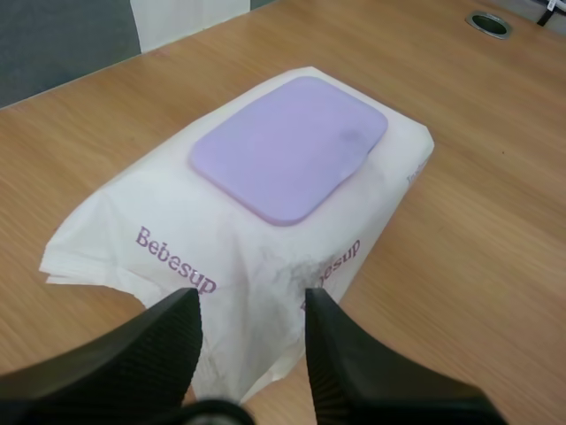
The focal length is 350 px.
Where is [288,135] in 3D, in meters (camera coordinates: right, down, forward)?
(0.000, -0.040, 0.181)

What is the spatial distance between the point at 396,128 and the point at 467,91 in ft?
0.803

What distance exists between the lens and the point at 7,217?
0.687ft

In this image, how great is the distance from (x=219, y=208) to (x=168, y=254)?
3.0 centimetres

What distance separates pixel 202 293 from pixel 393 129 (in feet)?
0.489

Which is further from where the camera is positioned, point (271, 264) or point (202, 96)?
point (202, 96)

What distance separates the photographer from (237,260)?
0.480 ft

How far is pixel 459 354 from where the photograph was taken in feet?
0.700

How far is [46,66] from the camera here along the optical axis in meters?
0.262

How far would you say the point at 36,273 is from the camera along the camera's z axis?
0.638 feet

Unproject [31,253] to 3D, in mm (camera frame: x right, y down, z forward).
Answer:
(-152, 25, 200)

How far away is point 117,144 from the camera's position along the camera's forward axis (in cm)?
25.6

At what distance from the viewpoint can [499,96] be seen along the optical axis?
15.90 inches

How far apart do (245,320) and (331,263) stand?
4.6 cm

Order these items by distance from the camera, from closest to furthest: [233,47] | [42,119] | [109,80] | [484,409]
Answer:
[484,409] < [42,119] < [109,80] < [233,47]

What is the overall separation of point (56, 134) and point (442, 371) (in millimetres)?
309

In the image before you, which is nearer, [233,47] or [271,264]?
[271,264]

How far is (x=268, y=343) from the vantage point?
0.146 m

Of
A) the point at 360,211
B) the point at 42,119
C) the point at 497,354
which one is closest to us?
the point at 360,211

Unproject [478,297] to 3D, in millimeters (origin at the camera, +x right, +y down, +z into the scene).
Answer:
(132, 60, 239)

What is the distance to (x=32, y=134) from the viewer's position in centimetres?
24.7

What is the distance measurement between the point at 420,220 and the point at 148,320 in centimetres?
23.1

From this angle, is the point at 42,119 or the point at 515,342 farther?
the point at 42,119
